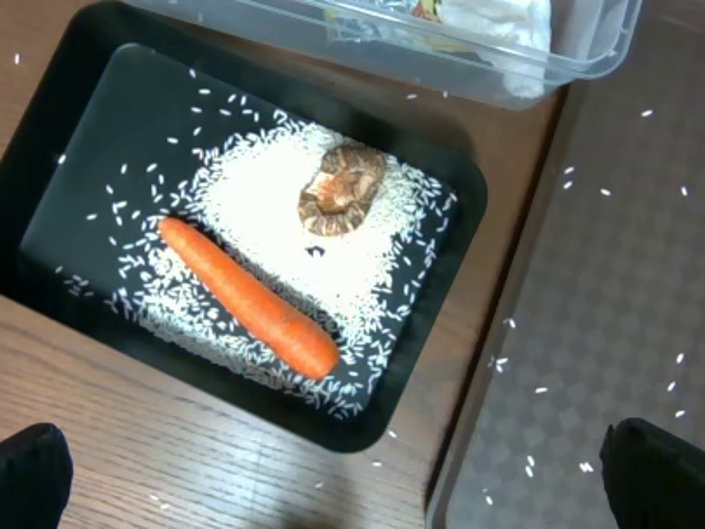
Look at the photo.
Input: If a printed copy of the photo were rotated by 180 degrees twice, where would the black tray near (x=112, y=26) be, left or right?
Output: Left.
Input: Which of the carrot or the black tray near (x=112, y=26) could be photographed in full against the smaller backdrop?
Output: The carrot.
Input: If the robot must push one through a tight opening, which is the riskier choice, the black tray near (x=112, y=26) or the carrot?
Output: The black tray.
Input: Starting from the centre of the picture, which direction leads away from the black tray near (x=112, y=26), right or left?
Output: Right.
